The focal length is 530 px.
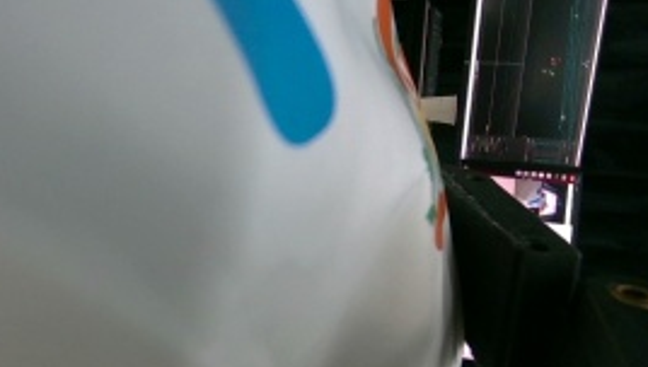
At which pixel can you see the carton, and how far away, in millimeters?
(78, 170), 46 millimeters

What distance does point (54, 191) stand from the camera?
0.146 feet

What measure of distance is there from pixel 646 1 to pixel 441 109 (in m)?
0.979

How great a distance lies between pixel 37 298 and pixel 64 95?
0.72 inches

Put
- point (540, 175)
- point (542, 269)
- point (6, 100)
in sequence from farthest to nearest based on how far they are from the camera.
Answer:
point (540, 175) > point (542, 269) > point (6, 100)

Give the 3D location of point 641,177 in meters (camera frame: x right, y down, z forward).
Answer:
(1.283, -0.027, 2.292)

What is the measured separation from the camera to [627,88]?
2199mm

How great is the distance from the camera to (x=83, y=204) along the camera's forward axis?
0.046 m

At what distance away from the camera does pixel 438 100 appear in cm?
180.4

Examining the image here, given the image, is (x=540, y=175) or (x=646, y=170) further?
(x=646, y=170)

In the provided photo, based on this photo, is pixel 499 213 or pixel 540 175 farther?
pixel 540 175

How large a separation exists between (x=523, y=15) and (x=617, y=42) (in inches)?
24.32

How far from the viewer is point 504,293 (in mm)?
89

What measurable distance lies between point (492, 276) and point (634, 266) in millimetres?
2651

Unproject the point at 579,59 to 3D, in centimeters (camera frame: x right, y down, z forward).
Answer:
(82.0, -40.6, 179.3)

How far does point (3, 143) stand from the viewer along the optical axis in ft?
0.137

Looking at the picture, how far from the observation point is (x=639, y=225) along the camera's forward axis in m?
2.346

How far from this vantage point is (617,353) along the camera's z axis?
7.1 centimetres
